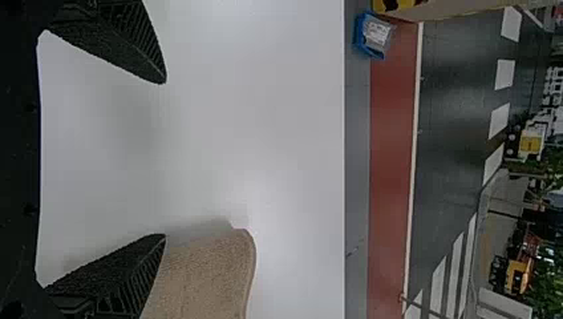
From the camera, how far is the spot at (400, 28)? 233.5 cm
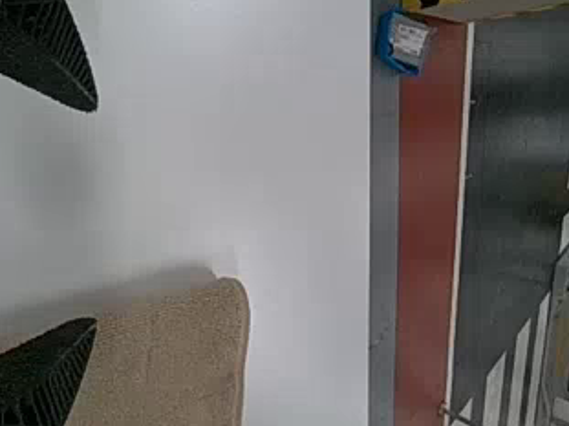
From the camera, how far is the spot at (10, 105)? 20.5 cm
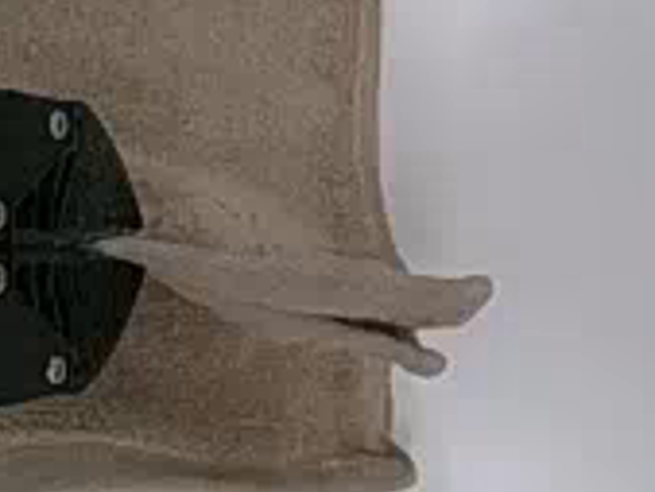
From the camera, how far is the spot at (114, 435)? 25.2 cm
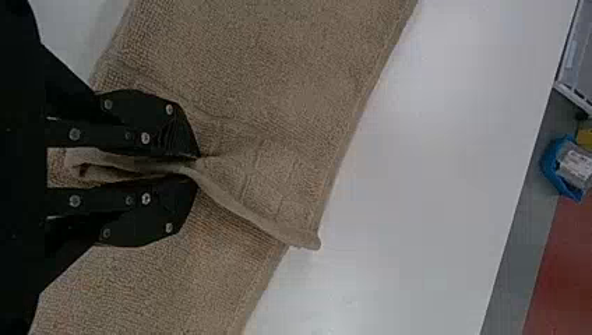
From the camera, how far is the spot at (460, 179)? 30.1 cm
